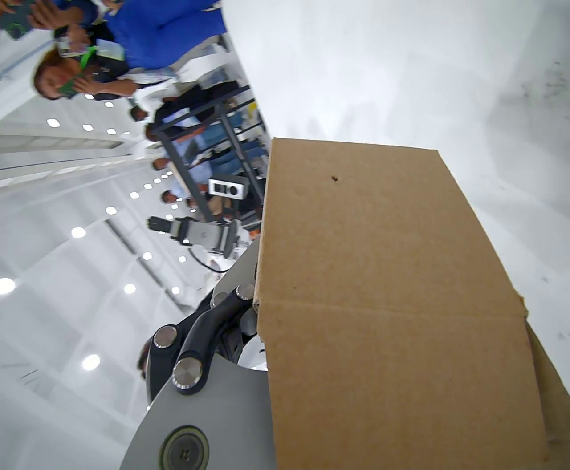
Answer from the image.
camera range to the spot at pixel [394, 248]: 62 millimetres.
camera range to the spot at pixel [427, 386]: 43 millimetres.
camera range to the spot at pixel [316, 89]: 327 millimetres.
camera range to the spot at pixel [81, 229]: 3677 millimetres.
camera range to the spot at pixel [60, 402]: 2348 millimetres.
